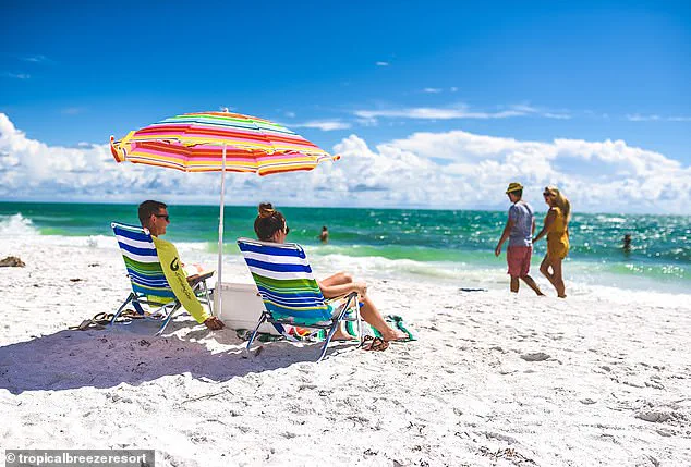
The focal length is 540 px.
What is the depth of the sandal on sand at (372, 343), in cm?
481.2
